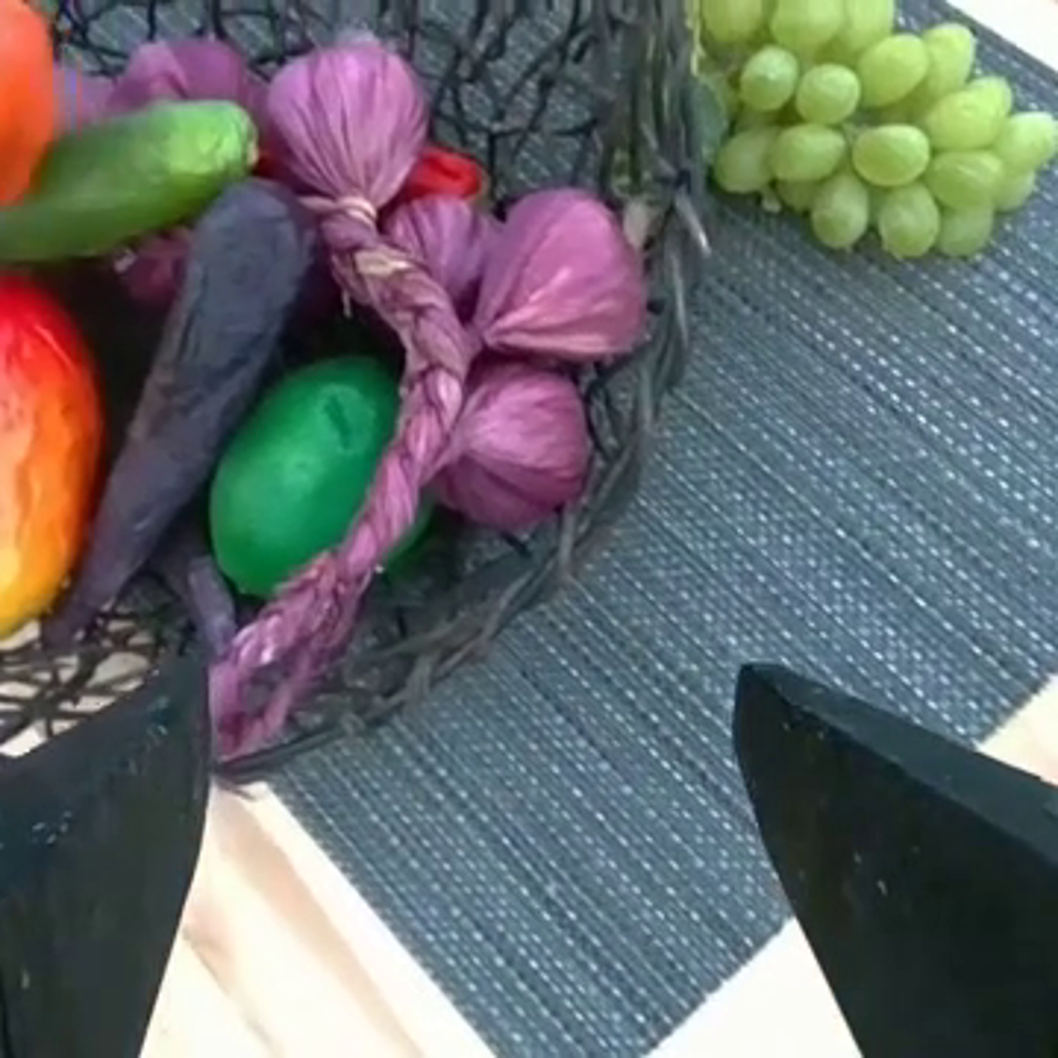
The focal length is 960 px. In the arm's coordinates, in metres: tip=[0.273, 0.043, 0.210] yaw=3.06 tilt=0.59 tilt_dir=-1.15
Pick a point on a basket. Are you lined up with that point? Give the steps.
Basket: at (598, 133)
Going straight down, the gripper lands at: (630, 689)
Error right in the image ≈ -0.001 m
Error up in the image ≈ 0.168 m
Image right, in the arm's axes = (cos(yaw), sin(yaw)) = (cos(3.06), sin(3.06)) = (-0.997, 0.082)
Image up, in the arm's axes = (-sin(yaw), cos(yaw)) = (-0.082, -0.997)
Move = error right × image right + error up × image up = -0.001 × (-0.997, 0.082) + 0.168 × (-0.082, -0.997) = (-0.013, -0.168) m
Target = tip + move = (0.273, 0.043) + (-0.013, -0.168) = (0.260, -0.125) m
Distance to move = √((-0.013)² + (-0.168)²) = 0.169 m
Lined up (within 0.02 m)? 0.169 ≥ 0.02, so no
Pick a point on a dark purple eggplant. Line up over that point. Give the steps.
Dark purple eggplant: at (251, 236)
Going straight down, the gripper lands at: (630, 689)
Error right in the image ≈ -0.087 m
Error up in the image ≈ 0.119 m
Image right, in the arm's axes = (cos(yaw), sin(yaw)) = (cos(3.06), sin(3.06)) = (-0.997, 0.082)
Image up, in the arm's axes = (-sin(yaw), cos(yaw)) = (-0.082, -0.997)
Move = error right × image right + error up × image up = -0.087 × (-0.997, 0.082) + 0.119 × (-0.082, -0.997) = (0.077, -0.126) m
Target = tip + move = (0.273, 0.043) + (0.077, -0.126) = (0.350, -0.083) m
Distance to move = √(0.077² + (-0.126)²) = 0.148 m
Lined up before the move (within 0.02 m)? 0.148 ≥ 0.02, so no
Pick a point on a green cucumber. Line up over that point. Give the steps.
Green cucumber: at (133, 171)
Going straight down, the gripper lands at: (630, 689)
Error right in the image ≈ -0.125 m
Error up in the image ≈ 0.145 m
Image right, in the arm's axes = (cos(yaw), sin(yaw)) = (cos(3.06), sin(3.06)) = (-0.997, 0.082)
Image up, in the arm's axes = (-sin(yaw), cos(yaw)) = (-0.082, -0.997)
Move = error right × image right + error up × image up = -0.125 × (-0.997, 0.082) + 0.145 × (-0.082, -0.997) = (0.113, -0.155) m
Target = tip + move = (0.273, 0.043) + (0.113, -0.155) = (0.386, -0.112) m
Distance to move = √(0.113² + (-0.155)²) = 0.192 m
Lined up before the move (within 0.02 m)? 0.192 ≥ 0.02, so no
